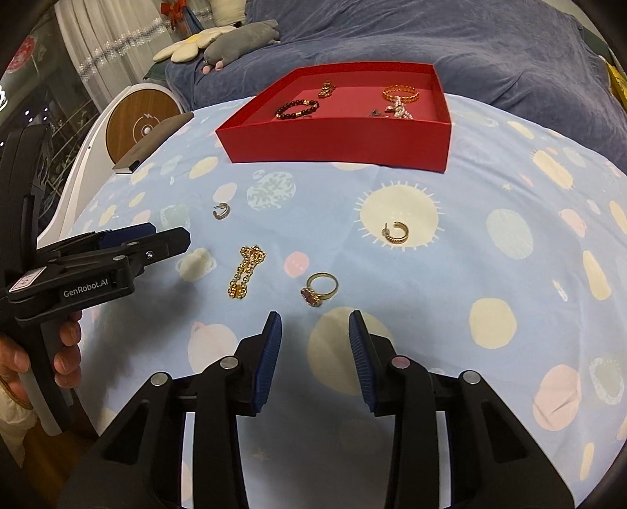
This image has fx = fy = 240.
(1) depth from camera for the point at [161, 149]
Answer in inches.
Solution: 15.5 in
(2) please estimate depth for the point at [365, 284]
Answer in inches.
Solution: 5.8 in
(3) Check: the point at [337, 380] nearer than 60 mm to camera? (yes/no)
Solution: No
